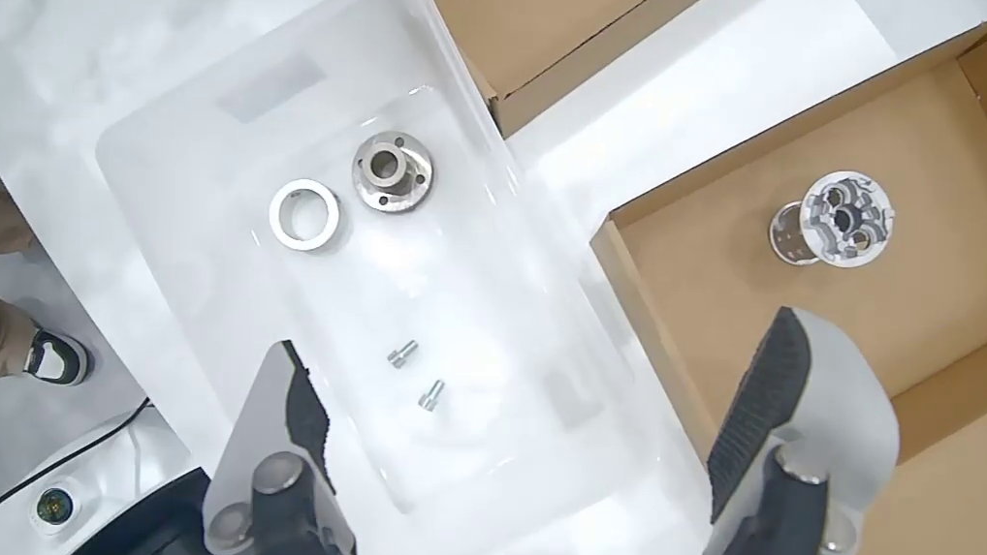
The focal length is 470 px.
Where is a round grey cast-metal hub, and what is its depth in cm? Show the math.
Location: (842, 221)
Opposite edges: (831, 173), (831, 264)
Size in pixels = 264 - 173 = 91 px
Real size ~ 5.5 cm
Depth = focal length * real size / size in pixels = 470 * 5.5 / 91 = 28.4 cm
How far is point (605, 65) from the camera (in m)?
0.328
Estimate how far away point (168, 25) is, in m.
0.331
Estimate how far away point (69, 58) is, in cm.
32.9
